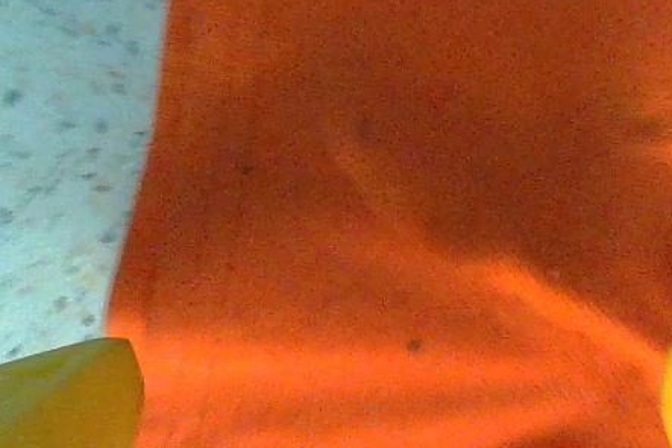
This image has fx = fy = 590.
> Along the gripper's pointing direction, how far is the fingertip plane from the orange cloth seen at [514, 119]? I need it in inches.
1.7 inches
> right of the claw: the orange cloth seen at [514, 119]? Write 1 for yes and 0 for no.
1
